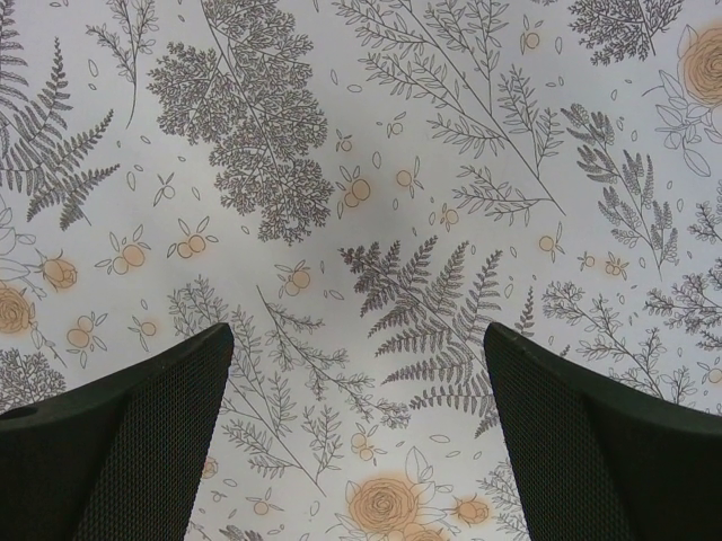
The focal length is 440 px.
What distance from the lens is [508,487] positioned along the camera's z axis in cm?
27.5

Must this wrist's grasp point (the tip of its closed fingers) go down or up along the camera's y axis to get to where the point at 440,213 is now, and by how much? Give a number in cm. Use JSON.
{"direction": "up", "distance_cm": 5.3}

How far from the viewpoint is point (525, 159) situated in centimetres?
23.9

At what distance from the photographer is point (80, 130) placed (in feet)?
0.77

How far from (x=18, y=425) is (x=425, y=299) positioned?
0.21 meters

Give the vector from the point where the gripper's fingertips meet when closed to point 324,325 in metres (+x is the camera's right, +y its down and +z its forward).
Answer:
(-0.020, 0.009, 0.106)

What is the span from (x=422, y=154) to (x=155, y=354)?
19.0cm

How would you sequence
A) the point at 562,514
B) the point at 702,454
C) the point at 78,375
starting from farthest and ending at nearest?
the point at 78,375 > the point at 562,514 > the point at 702,454

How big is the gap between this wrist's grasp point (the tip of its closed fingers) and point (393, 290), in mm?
105

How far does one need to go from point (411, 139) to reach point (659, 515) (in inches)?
8.05

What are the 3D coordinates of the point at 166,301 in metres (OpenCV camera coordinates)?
(-0.111, 0.015, 0.251)

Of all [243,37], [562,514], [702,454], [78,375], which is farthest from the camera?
[78,375]

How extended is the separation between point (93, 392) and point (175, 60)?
0.656ft

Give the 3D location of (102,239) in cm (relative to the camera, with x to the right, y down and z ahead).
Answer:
(-14.4, -2.0, 24.5)

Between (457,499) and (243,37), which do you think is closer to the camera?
(243,37)

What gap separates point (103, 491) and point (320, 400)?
0.19m

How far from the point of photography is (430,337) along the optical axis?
0.26 m

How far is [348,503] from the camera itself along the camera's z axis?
0.28 m

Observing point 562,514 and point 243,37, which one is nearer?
point 562,514

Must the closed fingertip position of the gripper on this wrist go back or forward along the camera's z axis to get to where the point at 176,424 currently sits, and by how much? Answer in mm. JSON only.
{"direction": "back", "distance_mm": 44}

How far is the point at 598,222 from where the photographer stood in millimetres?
245

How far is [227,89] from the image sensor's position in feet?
0.76

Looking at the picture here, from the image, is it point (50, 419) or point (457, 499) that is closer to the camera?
point (50, 419)

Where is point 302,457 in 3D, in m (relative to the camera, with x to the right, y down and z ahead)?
(-0.036, 0.111, 0.270)

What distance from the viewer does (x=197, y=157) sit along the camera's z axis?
23.7 cm

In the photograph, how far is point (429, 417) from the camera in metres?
0.27

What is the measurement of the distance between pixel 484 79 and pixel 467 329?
137 millimetres
